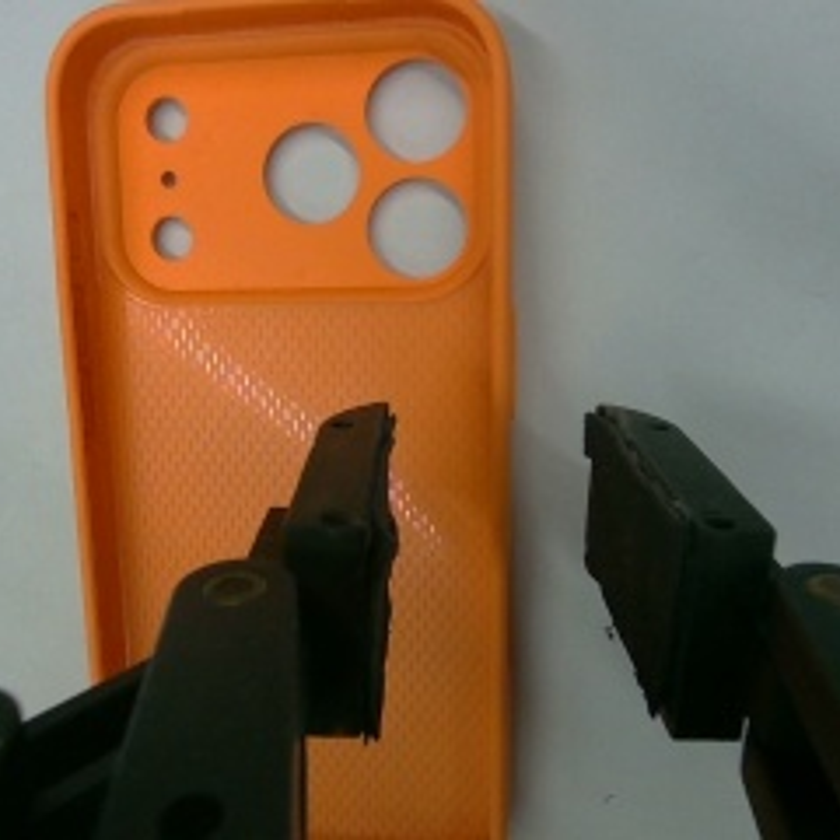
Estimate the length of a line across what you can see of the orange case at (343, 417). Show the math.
True size ≈ 7.6 cm
Edge pixels: (71, 421), (509, 416)
Apparent size = sqrt((509 - 71)^2 + (421 - 416)^2) = 438 px
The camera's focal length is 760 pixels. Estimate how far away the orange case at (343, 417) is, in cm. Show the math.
Distance from the camera = focal length * true size / apparent size = 760 * 7.6 / 438 = 13.2 cm
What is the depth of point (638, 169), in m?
0.123
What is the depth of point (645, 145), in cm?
12.3
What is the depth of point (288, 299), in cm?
13.2
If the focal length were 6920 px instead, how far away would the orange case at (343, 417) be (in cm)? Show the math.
Distance from the camera = focal length * true size / apparent size = 6920 * 7.6 / 438 = 120.1 cm
